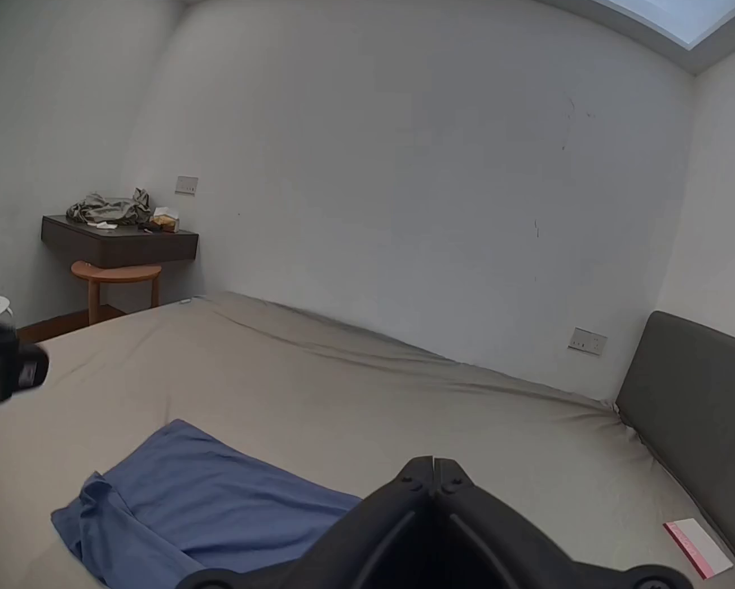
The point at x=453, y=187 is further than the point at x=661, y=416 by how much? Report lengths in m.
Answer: 0.49 metres
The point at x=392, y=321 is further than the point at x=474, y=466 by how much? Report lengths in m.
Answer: 0.75 metres
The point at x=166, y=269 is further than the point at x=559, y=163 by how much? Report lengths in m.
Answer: 0.59 metres
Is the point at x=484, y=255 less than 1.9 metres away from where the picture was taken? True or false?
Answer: true
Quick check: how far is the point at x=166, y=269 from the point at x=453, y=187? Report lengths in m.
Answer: 1.65 metres
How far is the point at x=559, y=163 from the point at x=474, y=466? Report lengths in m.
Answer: 1.22 metres
